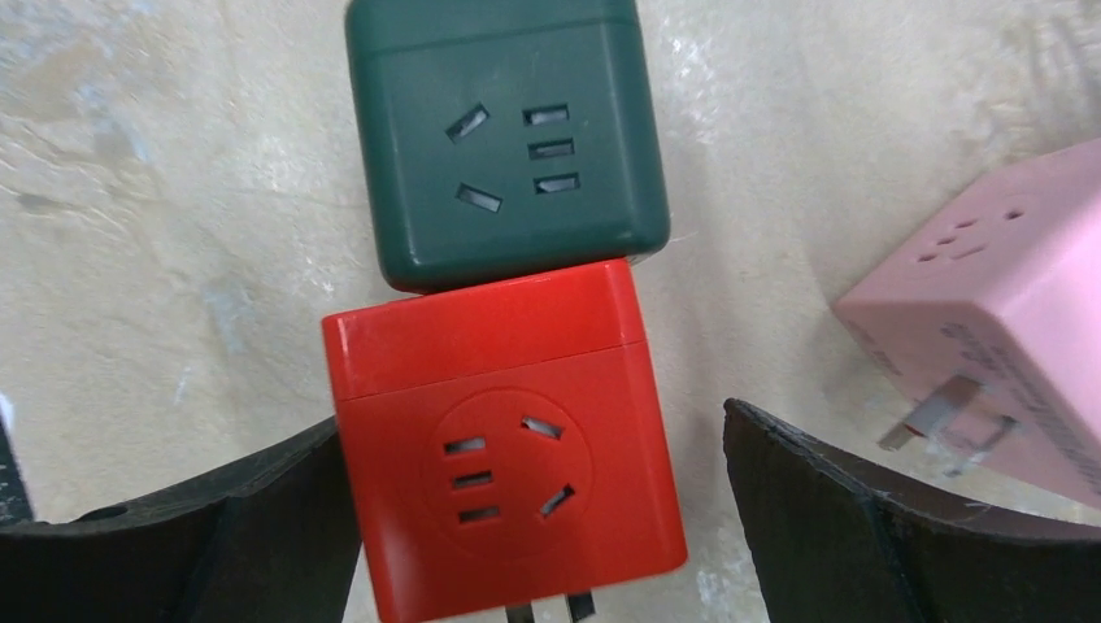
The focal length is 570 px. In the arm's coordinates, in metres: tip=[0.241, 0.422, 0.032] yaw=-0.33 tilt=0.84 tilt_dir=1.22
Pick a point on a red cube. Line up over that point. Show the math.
Red cube: at (500, 351)
Where the gripper would land: (553, 419)
Gap right in the picture ~ -0.010 m
Gap up in the picture ~ 0.019 m
Picture right, in the arm's axes = (cos(yaw), sin(yaw)) = (cos(-0.33), sin(-0.33)) = (0.946, -0.324)
Picture up, in the arm's axes = (-sin(yaw), cos(yaw)) = (0.324, 0.946)
Move = gap right * picture right + gap up * picture up = -0.010 * (0.946, -0.324) + 0.019 * (0.324, 0.946) = (-0.003, 0.021) m
New position = tip + move = (0.241, 0.422) + (-0.003, 0.021) = (0.238, 0.443) m
Length of the move = sqrt((-0.003)**2 + 0.021**2) = 0.021 m
Lined up before the move (within 0.02 m)? 0.021 >= 0.02, so no
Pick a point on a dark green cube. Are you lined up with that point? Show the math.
Dark green cube: at (507, 136)
Where the gripper would land: (553, 419)
Gap right in the picture ~ -0.008 m
Gap up in the picture ~ 0.057 m
Picture right, in the arm's axes = (cos(yaw), sin(yaw)) = (cos(-0.33), sin(-0.33)) = (0.946, -0.324)
Picture up, in the arm's axes = (-sin(yaw), cos(yaw)) = (0.324, 0.946)
Move = gap right * picture right + gap up * picture up = -0.008 * (0.946, -0.324) + 0.057 * (0.324, 0.946) = (0.011, 0.057) m
New position = tip + move = (0.241, 0.422) + (0.011, 0.057) = (0.252, 0.479) m
Length of the move = sqrt(0.011**2 + 0.057**2) = 0.058 m
Lined up (within 0.02 m)? 0.058 >= 0.02, so no
